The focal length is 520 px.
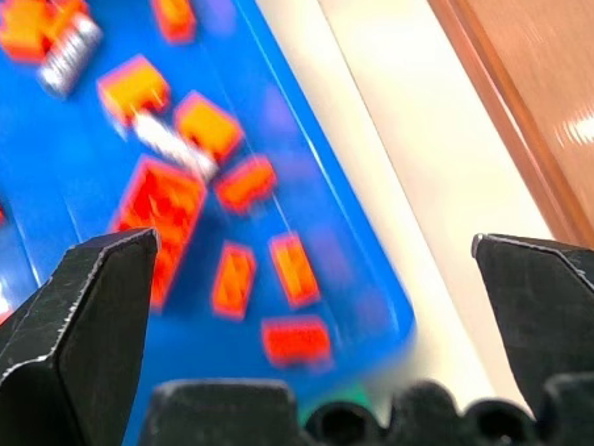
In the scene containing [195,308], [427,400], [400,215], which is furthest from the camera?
[400,215]

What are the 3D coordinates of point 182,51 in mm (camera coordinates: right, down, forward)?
(-66, -98, 295)

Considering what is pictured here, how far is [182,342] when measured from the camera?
23.6 centimetres

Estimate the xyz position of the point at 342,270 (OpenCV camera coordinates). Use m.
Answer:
(0.022, 0.023, 0.255)

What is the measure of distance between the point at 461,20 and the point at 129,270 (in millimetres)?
357

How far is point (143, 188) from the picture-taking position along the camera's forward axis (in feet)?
0.793

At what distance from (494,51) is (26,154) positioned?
0.308m

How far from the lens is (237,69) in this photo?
29.0 cm

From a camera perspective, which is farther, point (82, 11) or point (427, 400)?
point (82, 11)

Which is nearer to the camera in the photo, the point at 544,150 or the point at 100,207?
the point at 100,207

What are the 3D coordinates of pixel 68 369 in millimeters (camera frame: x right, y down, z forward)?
(-27, 17, 59)

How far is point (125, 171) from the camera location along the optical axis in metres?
0.262

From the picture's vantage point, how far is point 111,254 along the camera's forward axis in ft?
0.249

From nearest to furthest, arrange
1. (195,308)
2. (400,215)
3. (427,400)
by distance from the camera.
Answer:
1. (427,400)
2. (195,308)
3. (400,215)

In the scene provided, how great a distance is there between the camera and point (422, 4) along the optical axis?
378 millimetres

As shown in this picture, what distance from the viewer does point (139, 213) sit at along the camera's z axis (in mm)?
237

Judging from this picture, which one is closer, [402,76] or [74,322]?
[74,322]

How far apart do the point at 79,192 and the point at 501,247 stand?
21.5 centimetres

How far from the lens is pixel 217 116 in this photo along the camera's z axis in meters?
0.279

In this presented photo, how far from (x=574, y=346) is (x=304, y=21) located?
0.304 m

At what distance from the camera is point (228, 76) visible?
0.292 m

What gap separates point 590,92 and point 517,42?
0.065 meters
